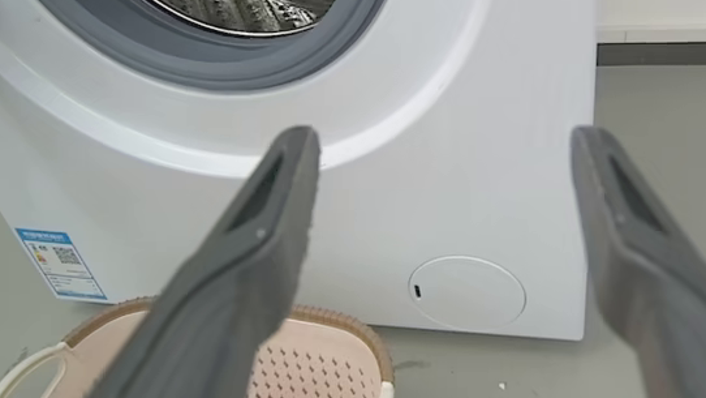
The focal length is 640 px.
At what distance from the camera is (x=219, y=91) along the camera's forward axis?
22.43 inches

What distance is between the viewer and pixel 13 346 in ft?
2.72

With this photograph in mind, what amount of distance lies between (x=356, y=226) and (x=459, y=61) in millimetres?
205

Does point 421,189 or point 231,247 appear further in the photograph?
point 421,189

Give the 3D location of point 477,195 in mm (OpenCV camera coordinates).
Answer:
(105, -3, 547)

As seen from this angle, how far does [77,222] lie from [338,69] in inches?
14.07

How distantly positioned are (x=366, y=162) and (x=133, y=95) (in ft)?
0.73

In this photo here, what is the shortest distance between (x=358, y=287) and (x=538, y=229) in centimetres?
20.0

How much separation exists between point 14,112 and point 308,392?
0.37m

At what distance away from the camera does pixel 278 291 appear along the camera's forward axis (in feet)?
0.31

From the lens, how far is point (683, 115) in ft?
3.01

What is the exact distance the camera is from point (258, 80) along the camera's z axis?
1.797 ft

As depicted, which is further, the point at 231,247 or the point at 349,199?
the point at 349,199

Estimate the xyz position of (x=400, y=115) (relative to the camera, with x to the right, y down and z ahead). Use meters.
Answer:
(0.038, -0.068, 0.523)

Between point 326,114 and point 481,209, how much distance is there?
156 millimetres

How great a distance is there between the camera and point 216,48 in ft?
1.88

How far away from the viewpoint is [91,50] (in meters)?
0.58

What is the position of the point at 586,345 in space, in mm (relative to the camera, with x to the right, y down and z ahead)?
(243, 152, 673)

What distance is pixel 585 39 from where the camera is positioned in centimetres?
42.4

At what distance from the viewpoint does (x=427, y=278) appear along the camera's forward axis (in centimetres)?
63.4

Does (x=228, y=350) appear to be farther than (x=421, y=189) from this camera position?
No
